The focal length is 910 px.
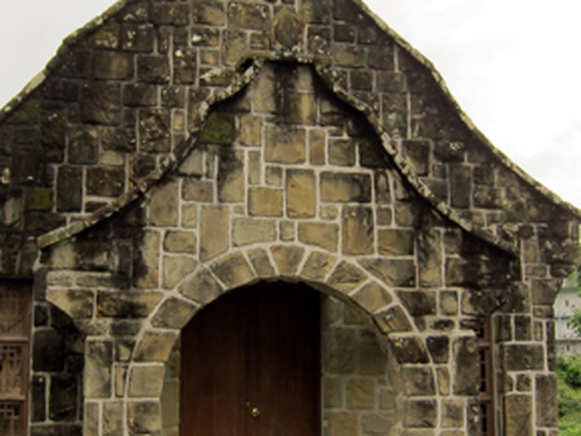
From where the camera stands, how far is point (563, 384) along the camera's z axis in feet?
74.7

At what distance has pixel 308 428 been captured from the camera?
30.3 feet

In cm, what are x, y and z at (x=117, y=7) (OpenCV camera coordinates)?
(-174, -212, 910)

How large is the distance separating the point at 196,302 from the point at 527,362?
163 inches

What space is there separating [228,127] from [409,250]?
1823 mm

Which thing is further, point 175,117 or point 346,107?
point 175,117

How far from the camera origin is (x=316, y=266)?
7.47 m

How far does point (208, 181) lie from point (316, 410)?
122 inches

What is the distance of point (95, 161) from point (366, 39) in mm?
3164

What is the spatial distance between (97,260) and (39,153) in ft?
7.46

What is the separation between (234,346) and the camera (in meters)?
9.18

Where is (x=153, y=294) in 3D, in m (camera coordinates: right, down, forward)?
(-1.07, 0.60, 7.13)

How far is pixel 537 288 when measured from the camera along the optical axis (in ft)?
32.3

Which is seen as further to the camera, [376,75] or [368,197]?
[376,75]

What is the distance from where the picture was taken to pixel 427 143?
32.1ft

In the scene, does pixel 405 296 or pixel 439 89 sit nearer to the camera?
pixel 405 296

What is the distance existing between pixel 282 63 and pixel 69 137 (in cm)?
248

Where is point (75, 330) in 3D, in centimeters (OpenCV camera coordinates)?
(-205, 107, 863)

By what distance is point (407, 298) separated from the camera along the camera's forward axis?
7.62 m

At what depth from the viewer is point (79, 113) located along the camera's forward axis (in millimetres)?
8900

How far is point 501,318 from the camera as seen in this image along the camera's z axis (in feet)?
31.9
